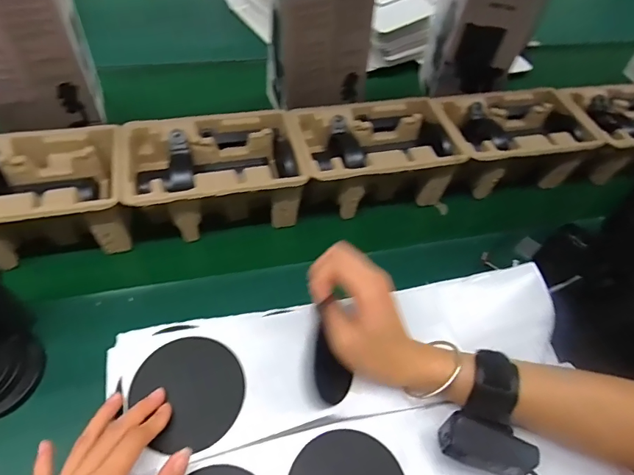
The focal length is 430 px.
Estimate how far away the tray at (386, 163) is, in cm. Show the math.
Edges: (300, 155), (468, 156)
Physical span ≈ 25.0 cm
Span in the image = √((468 - 300)² + (156 - 155)²) = 168 px
Depth = focal length · physical span / span in the image = 430 · 25.0 / 168 = 64.0 cm
